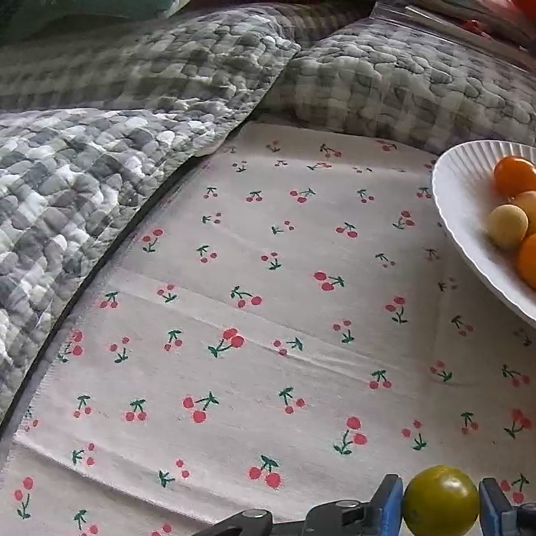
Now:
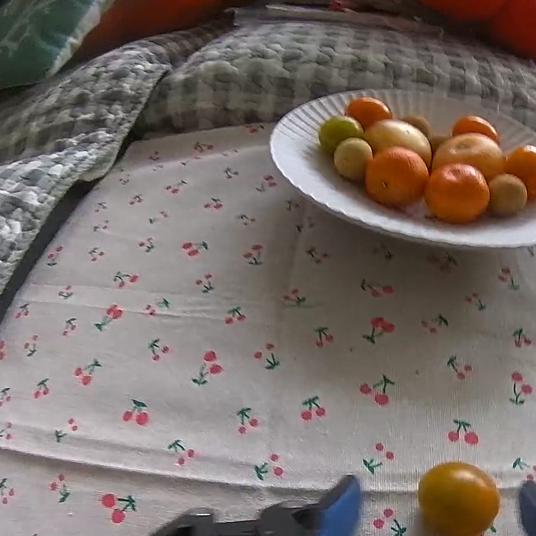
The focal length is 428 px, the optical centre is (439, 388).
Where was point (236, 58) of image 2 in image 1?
[380, 62]
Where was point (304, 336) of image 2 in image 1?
[451, 419]
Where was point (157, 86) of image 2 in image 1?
[286, 66]
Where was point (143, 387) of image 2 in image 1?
[273, 442]
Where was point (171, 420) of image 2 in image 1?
[307, 487]
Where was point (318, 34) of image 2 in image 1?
[462, 58]
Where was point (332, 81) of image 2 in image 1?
[477, 119]
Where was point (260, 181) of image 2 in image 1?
[398, 216]
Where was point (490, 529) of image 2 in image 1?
out of view
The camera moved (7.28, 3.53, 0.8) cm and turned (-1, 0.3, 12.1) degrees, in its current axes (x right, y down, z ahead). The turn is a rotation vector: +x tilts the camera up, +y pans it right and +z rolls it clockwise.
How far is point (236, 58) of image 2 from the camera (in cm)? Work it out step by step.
Match in image 1: (380, 62)
Lens distortion: too large to triangulate
Depth by eye ≈ 25.6 cm
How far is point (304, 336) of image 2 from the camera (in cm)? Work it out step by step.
Match in image 1: (451, 419)
Lens distortion: small
Without the rotation = (451, 419) rotated by (1, -0.3, -12.1) degrees = (454, 409)
Parallax in x = 454 - 304 = 150 px
Pixels from centre = 454 - 439 = 15 px
Depth = (focal length × move right - pixels from centre × move ahead) / parallax = (428 × 7.28 - 15 × 0.8) / 150 = (3115.84 - 12) / 150 = 3103.84 / 150 = 20.7 cm
